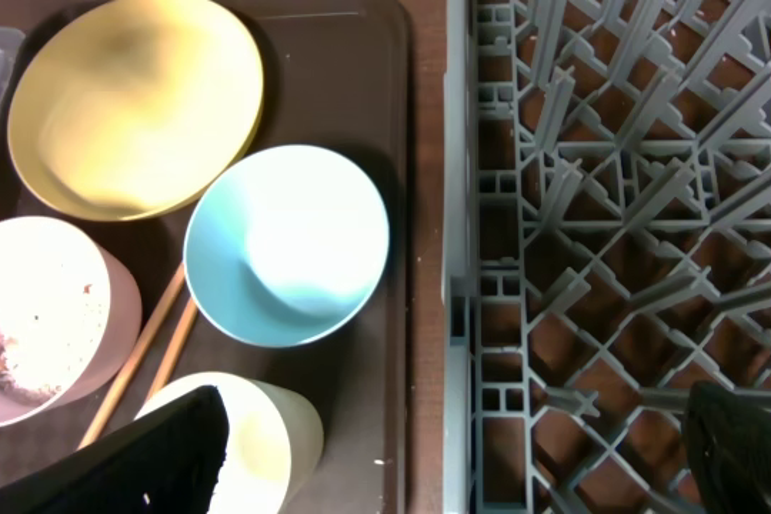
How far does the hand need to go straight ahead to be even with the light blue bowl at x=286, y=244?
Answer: 20.8 centimetres.
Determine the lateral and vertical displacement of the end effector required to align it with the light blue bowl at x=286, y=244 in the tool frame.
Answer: 10.6 centimetres to the left, 4.9 centimetres down.
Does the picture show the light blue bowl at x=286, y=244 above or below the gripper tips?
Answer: Above.
